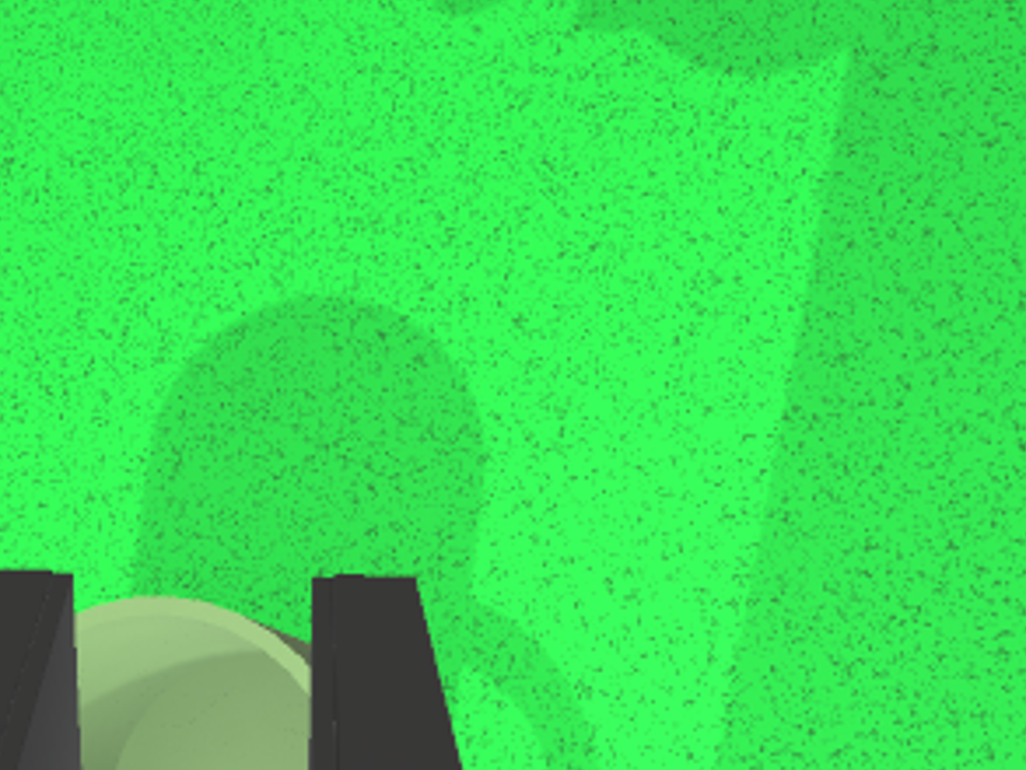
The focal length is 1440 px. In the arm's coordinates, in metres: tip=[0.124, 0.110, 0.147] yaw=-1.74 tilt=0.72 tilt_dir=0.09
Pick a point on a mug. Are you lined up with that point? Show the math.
Mug: pixel (187, 768)
Where the gripper would land if it went straight down: (436, 733)
Error right in the image ≈ -0.052 m
Error up in the image ≈ -0.008 m
Image right, in the arm's axes = (cos(yaw), sin(yaw)) = (cos(-1.74), sin(-1.74)) = (-0.168, -0.986)
Image up, in the arm's axes = (-sin(yaw), cos(yaw)) = (0.986, -0.168)
Move = error right × image right + error up × image up = -0.052 × (-0.168, -0.986) + (-0.008) × (0.986, -0.168) = (0.001, 0.053) m
Target = tip + move = (0.124, 0.110) + (0.001, 0.053) = (0.125, 0.163) m
Distance to move = √(0.001² + 0.053²) = 0.053 m
Lined up (within 0.02 m)? 0.053 ≥ 0.02, so no
